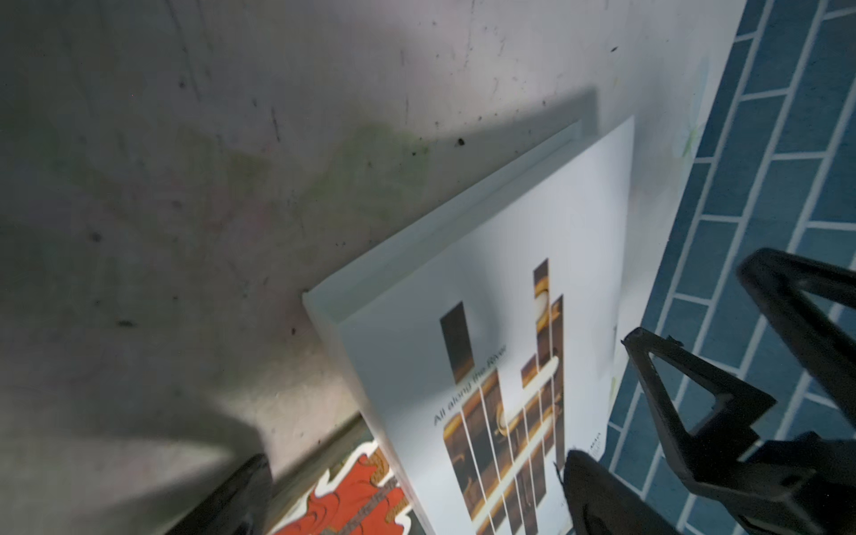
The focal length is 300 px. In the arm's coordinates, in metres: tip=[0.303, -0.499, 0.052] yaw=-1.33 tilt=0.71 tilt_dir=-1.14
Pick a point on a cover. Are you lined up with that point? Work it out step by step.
Cover: pixel (510, 278)
Going straight down, the gripper lands at: (415, 452)
Error right in the picture ≈ 0.043 m
Error up in the picture ≈ 0.046 m
Picture right, in the arm's axes = (cos(yaw), sin(yaw)) = (cos(-1.33), sin(-1.33)) = (0.238, -0.971)
Picture up, in the arm's axes = (-sin(yaw), cos(yaw)) = (0.971, 0.238)
Move = error right × picture right + error up × picture up = 0.043 × (0.238, -0.971) + 0.046 × (0.971, 0.238) = (0.055, -0.031) m
Target = tip + move = (0.303, -0.499) + (0.055, -0.031) = (0.358, -0.530) m
Length of the move = √(0.055² + (-0.031)²) = 0.063 m
Lined up (within 0.02 m)? 0.063 ≥ 0.02, so no
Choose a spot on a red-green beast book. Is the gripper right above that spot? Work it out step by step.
Red-green beast book: pixel (352, 500)
Going straight down, the gripper lands at: (415, 452)
Error right in the picture ≈ -0.012 m
Error up in the picture ≈ -0.034 m
Picture right, in the arm's axes = (cos(yaw), sin(yaw)) = (cos(-1.33), sin(-1.33)) = (0.238, -0.971)
Picture up, in the arm's axes = (-sin(yaw), cos(yaw)) = (0.971, 0.238)
Move = error right × picture right + error up × picture up = -0.012 × (0.238, -0.971) + (-0.034) × (0.971, 0.238) = (-0.036, 0.004) m
Target = tip + move = (0.303, -0.499) + (-0.036, 0.004) = (0.267, -0.495) m
Length of the move = √((-0.036)² + 0.004²) = 0.036 m
Lined up (within 0.02 m)? 0.036 ≥ 0.02, so no
